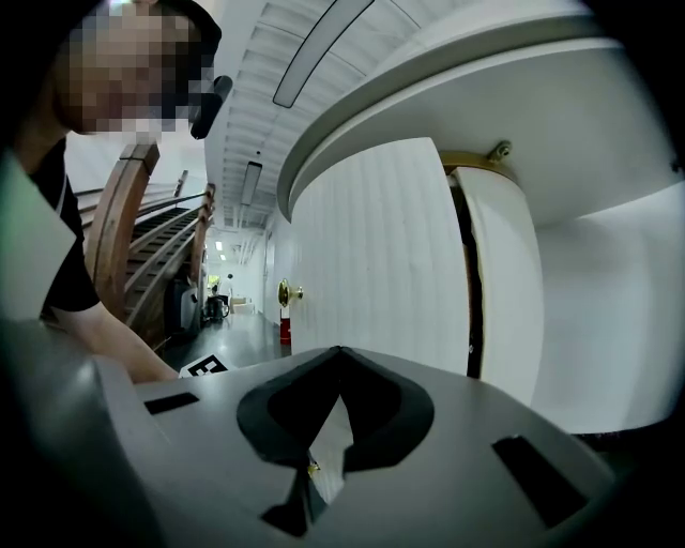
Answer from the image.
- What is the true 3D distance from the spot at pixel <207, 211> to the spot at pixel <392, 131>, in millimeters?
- 3183 millimeters
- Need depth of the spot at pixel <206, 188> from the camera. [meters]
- 2.083 meters
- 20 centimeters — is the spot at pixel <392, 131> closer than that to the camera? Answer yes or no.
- Yes
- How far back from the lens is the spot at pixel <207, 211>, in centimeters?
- 212.3 centimeters
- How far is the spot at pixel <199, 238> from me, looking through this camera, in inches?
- 79.4 inches
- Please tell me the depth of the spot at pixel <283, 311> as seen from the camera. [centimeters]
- 175.0 centimeters
